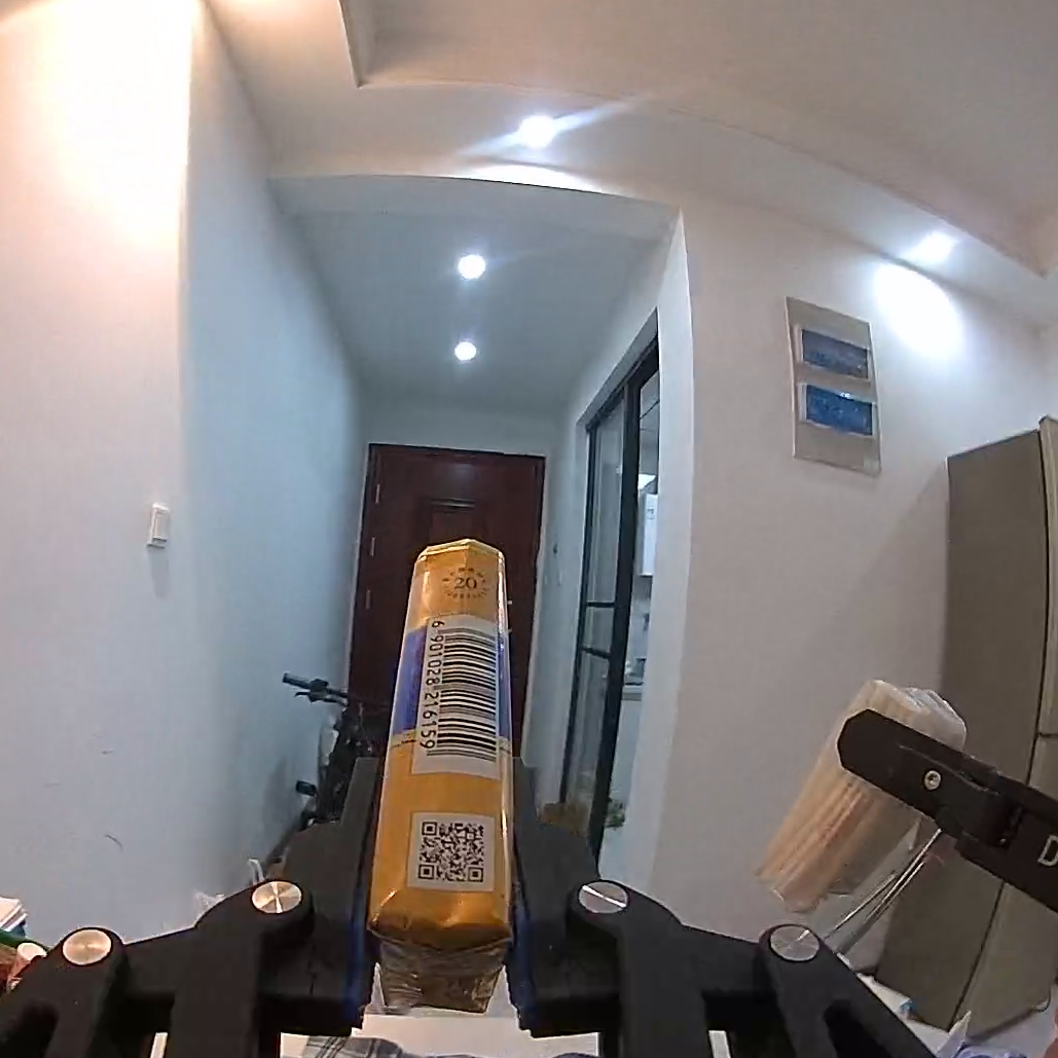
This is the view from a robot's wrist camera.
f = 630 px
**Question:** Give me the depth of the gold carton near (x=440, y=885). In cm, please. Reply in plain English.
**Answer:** Looks like 7.8 centimeters.

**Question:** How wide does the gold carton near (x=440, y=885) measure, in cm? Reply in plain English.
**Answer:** 1.9 centimeters or so.

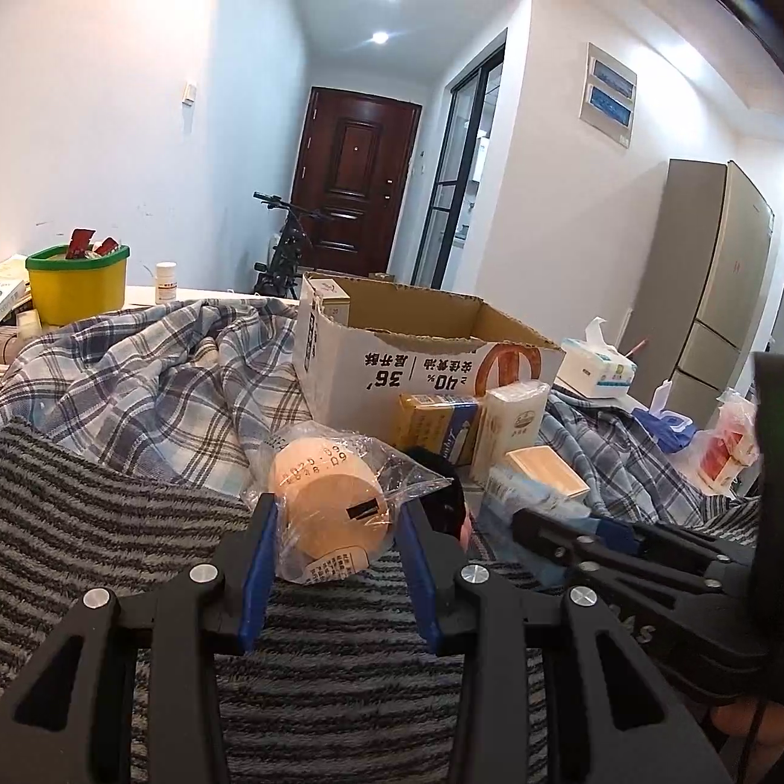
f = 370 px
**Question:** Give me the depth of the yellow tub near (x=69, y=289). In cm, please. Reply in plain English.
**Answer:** Looks like 33.9 centimeters.

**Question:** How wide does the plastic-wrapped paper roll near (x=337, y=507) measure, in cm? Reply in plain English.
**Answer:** 3.2 centimeters or so.

